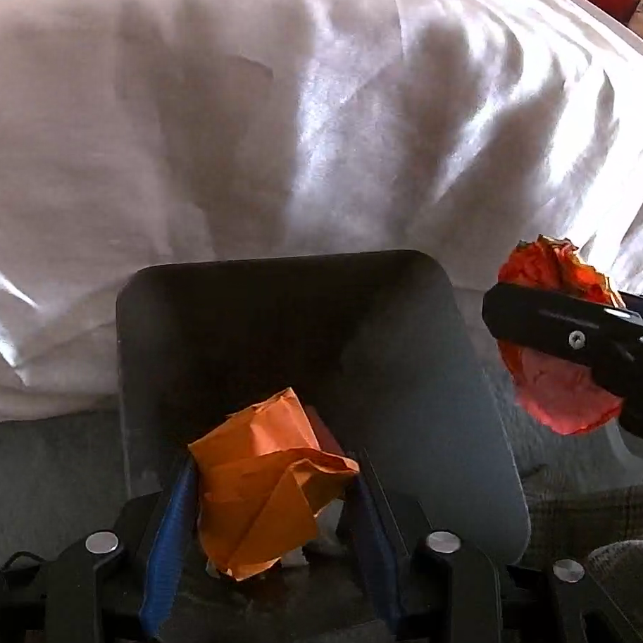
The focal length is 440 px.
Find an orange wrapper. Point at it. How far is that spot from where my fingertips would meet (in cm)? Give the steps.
Where the fingertips would meet: pixel (273, 465), depth ≈ 13.1 cm
Orange wrapper: pixel (266, 471), depth ≈ 10.3 cm
Forward = object depth - fingertip depth = 10.3 - 13.1 = -2.8 cm
Right of the fingertips ≈ -0.2 cm
Down from the fingertips ≈ -0.6 cm
Total distance = sqrt(forward^2 + right^2 + down^2) = sqrt((-2.8)^2 + (-0.2)^2 + (-0.6)^2) = 2.9 cm
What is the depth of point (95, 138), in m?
0.132
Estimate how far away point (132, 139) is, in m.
0.137
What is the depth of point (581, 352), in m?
0.095
